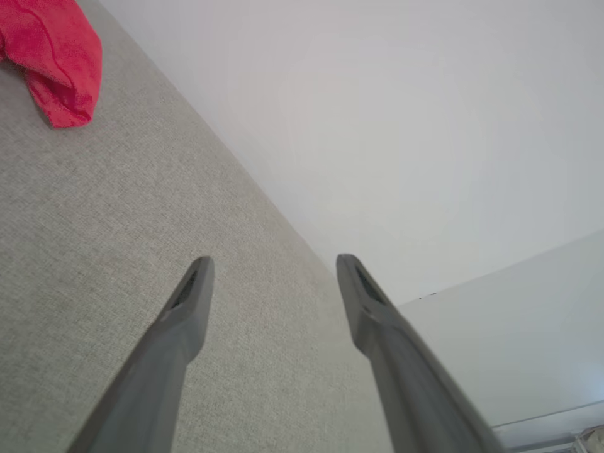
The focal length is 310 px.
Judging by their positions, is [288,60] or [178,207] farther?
[288,60]

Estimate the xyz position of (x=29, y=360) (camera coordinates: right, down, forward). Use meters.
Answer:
(-0.126, 0.063, 0.131)

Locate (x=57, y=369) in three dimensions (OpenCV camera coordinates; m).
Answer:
(-0.118, 0.070, 0.139)

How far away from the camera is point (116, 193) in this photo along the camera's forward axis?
0.208m

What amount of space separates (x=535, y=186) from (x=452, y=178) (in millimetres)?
175

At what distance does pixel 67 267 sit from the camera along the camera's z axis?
0.160 m

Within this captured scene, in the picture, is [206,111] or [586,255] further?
[586,255]

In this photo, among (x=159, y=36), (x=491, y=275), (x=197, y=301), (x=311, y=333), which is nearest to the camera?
(x=197, y=301)

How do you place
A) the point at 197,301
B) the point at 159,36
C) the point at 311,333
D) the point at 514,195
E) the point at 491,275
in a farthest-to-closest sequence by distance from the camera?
the point at 491,275 → the point at 514,195 → the point at 159,36 → the point at 311,333 → the point at 197,301

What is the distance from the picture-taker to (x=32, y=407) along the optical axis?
0.413ft

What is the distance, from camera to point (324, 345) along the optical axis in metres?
0.351

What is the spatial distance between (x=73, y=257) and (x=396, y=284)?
0.755 meters

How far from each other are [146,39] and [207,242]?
410 mm

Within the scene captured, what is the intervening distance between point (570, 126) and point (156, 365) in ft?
2.481

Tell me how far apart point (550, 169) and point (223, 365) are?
2.314ft

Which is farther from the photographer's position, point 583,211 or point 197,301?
point 583,211

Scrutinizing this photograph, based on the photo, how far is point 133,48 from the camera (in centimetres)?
33.6

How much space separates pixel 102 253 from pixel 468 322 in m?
1.005

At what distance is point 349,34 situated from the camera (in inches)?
18.43

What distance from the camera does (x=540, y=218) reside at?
691 millimetres

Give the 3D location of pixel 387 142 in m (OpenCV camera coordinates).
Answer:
(0.155, -0.154, 0.579)

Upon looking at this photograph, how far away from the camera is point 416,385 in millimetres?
63

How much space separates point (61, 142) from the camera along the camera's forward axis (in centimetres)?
18.9
